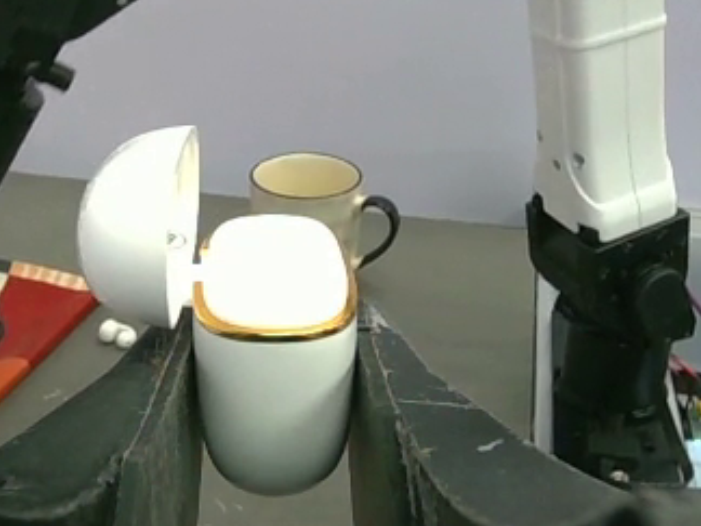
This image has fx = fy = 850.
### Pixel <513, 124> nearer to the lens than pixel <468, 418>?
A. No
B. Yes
A.

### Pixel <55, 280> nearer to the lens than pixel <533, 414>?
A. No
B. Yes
A.

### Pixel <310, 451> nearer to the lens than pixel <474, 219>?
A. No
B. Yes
B.

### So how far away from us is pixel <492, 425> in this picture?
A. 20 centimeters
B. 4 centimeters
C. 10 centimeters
C.

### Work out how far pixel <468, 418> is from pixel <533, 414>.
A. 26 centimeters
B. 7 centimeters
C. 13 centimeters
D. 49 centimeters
D.

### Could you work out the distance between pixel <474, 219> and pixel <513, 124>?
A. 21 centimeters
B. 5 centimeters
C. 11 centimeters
C.

